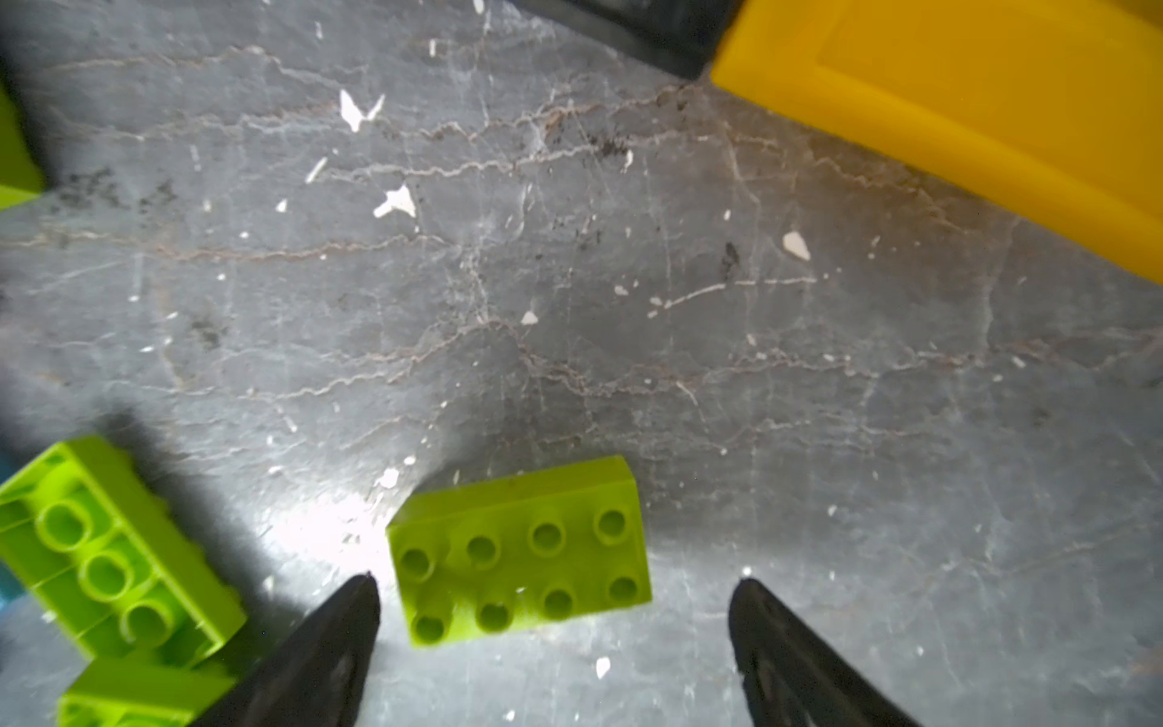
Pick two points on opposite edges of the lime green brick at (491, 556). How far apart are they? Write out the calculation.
True size ~ 5.9 cm
Endpoints: (397, 575), (642, 528)
Apparent size = sqrt((642 - 397)**2 + (575 - 528)**2) = 249 px
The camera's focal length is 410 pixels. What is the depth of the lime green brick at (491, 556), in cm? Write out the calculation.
Distance = focal length * true size / apparent size = 410 * 5.9 / 249 = 9.7 cm
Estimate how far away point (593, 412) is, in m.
0.118
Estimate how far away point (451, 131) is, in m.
0.109
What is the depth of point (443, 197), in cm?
11.1
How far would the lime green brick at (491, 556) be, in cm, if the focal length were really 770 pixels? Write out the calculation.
Distance = focal length * true size / apparent size = 770 * 5.9 / 249 = 18.2 cm
